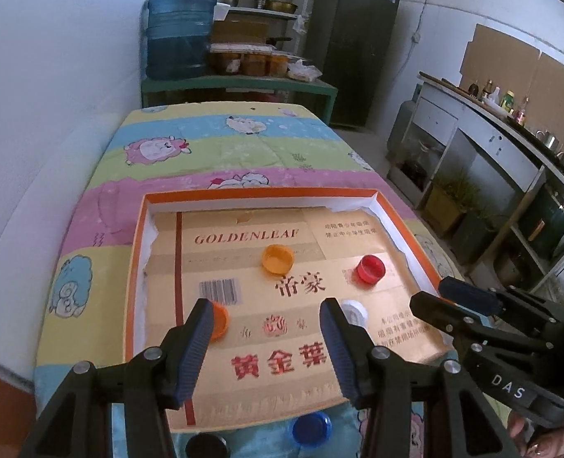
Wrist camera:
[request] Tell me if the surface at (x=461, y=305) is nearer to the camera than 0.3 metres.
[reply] Yes.
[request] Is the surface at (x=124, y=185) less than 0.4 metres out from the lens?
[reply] Yes.
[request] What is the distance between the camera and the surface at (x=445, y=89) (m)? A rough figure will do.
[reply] Approximately 0.96 metres.
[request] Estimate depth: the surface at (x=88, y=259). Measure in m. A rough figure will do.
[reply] Approximately 0.21 metres.
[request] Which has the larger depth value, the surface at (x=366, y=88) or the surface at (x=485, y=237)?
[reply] The surface at (x=366, y=88).
